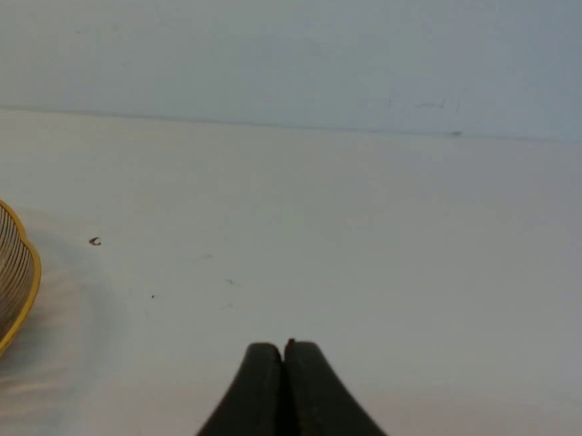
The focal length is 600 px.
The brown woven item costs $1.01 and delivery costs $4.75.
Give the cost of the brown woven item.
$1.01

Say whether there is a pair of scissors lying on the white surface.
No, there are no scissors on the white surface.

depth check: the spot at pixel column 220, row 283 vs the spot at column 23, row 294, which is farther
the spot at pixel column 220, row 283

What is the direct line distance between the spot at column 23, row 294 and the white table at column 358, row 247?
roughly 22.5 centimeters

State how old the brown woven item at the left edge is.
Can't tell its age from the photo.

Would you say the white table at column 358, row 247 sits under 100 centimeters away from the camera?
yes

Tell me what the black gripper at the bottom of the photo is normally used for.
It is normally used for grasping and holding objects.

